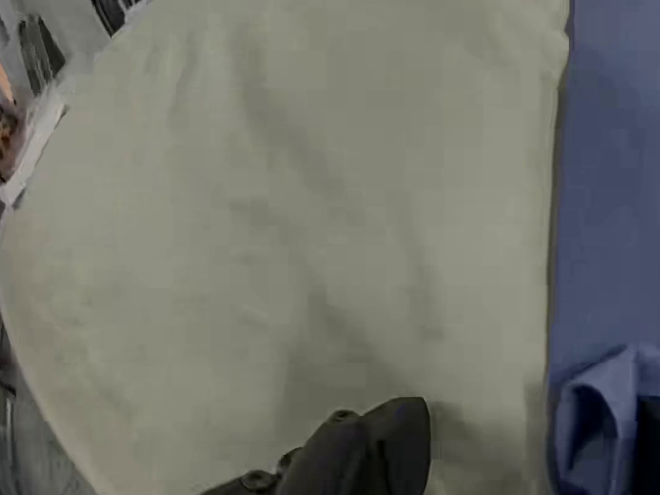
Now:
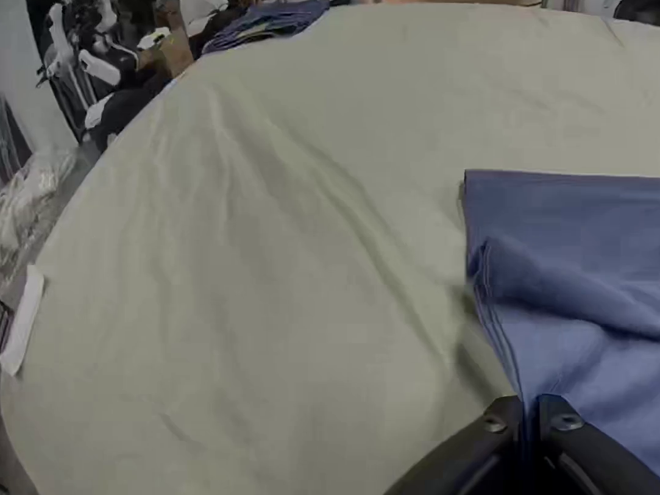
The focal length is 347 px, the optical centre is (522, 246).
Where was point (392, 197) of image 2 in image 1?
out of view
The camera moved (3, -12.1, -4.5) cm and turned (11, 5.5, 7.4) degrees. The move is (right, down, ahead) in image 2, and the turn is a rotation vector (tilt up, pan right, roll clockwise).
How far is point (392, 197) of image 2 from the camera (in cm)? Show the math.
Same point in image 1: out of view, so can't triangulate
Depth ≈ 28.0 cm
